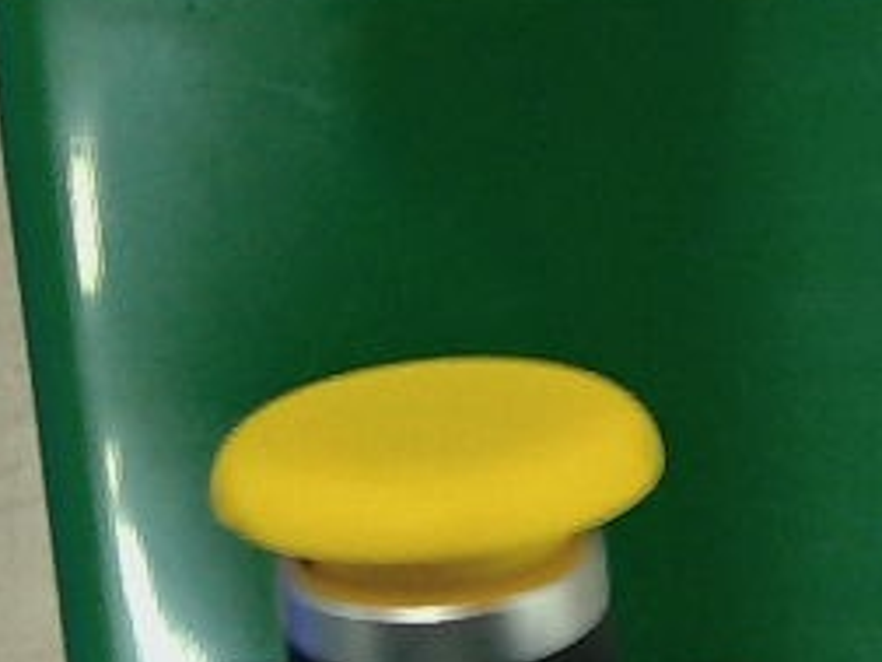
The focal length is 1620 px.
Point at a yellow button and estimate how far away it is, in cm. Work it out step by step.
Location: (428, 460)
Edges: (215, 465), (659, 465)
Apparent span = 659 − 215 = 444 px
Physical span ≈ 4.2 cm
Depth = focal length × physical span ÷ apparent span = 1620 × 4.2 ÷ 444 = 15.3 cm
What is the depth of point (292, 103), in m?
0.286
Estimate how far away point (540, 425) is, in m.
0.154
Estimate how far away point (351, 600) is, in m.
0.146
